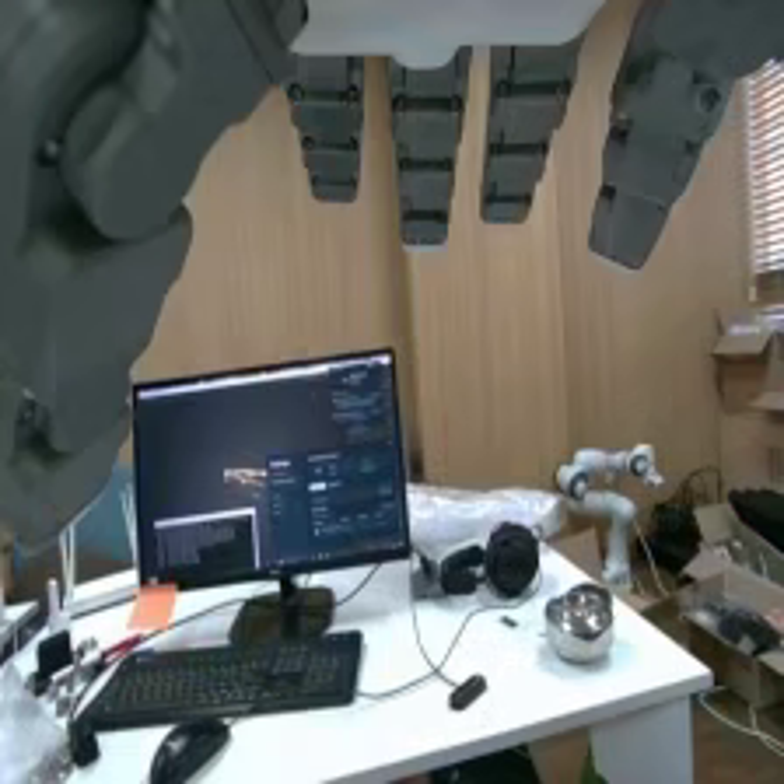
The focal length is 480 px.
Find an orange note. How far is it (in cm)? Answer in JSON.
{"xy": [152, 607], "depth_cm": 93.8}
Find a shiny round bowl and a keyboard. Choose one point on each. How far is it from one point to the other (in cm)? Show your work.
Shiny round bowl: at (582, 617), depth: about 78.9 cm
Keyboard: at (148, 691), depth: about 80.5 cm
Difference across the image: about 73.4 cm
Depth difference = 80.5 - 78.9 = 1.6 cm
Total distance = sqrt(difference across the image^2 + depth difference^2) = sqrt(73.4^2 + 1.6^2) = 73.4 cm
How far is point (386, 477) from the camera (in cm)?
99.4
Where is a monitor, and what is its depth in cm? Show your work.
Location: (281, 470)
Edges: (139, 504), (404, 483)
Apparent span = sqrt((404 - 139)^2 + (504 - 483)^2) = 266 px
Real span: about 54.2 cm
Distance = focal length * real span / apparent span = 480 * 54.2 / 266 = 97.8 cm
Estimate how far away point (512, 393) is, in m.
2.722
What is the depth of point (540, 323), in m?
2.714
